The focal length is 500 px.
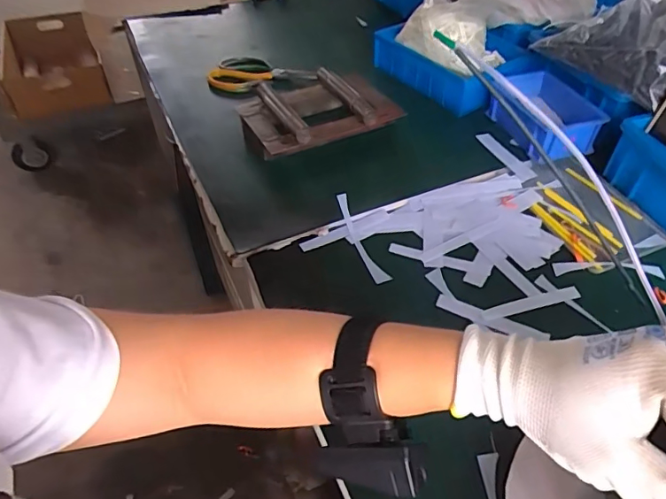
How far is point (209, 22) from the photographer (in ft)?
3.254

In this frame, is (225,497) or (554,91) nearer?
(554,91)

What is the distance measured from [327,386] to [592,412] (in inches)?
5.67

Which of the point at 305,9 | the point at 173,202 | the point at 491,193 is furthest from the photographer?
the point at 173,202

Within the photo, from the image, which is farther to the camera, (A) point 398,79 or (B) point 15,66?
(B) point 15,66

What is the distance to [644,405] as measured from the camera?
21.1 centimetres

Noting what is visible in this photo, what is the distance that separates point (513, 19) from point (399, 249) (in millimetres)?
449

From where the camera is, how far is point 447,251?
0.543 meters

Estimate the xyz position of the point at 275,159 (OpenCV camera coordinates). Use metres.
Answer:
(-0.074, -0.120, 0.666)

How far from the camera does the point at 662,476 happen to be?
206mm

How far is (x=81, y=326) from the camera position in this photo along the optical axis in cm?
29.1

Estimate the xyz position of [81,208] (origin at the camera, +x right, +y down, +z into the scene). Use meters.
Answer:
(-0.910, -0.152, 1.871)

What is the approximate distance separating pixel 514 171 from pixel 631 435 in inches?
18.22

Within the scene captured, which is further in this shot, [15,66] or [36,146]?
[15,66]

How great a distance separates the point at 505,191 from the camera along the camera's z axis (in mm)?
604

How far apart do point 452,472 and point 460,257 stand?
0.222 metres

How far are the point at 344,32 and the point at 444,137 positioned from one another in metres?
0.396

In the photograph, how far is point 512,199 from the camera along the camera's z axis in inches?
23.43

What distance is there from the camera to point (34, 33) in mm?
2078

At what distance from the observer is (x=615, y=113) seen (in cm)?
60.8

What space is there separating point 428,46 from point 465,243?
1.088ft

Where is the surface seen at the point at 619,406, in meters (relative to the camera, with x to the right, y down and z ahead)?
(0.126, 0.069, 0.214)

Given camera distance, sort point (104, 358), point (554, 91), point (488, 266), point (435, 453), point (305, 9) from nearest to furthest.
point (104, 358), point (435, 453), point (488, 266), point (554, 91), point (305, 9)
